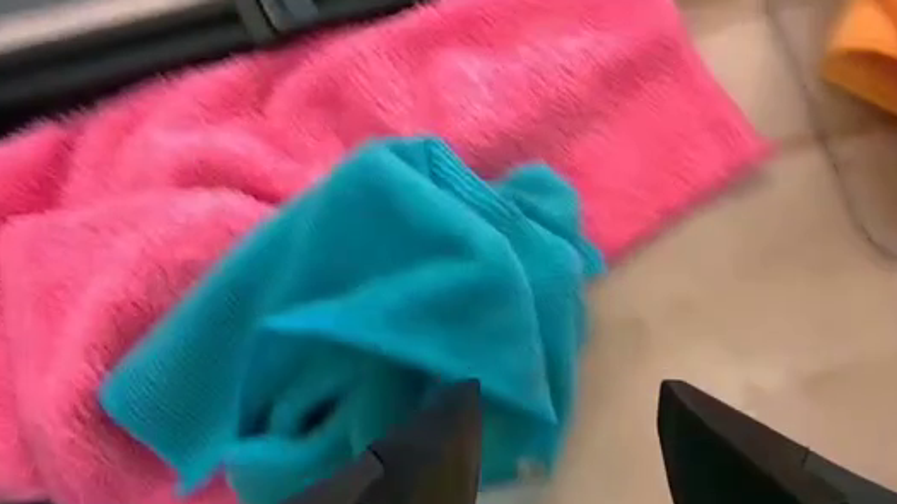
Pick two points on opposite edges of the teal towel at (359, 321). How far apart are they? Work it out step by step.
True size ≈ 14.4 cm
Opposite edges: (139, 345), (582, 297)
Size in pixels = √((582 − 139)² + (345 − 297)²) = 446 px
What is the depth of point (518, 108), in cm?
20.6
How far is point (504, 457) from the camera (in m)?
0.167
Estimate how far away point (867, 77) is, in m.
0.222
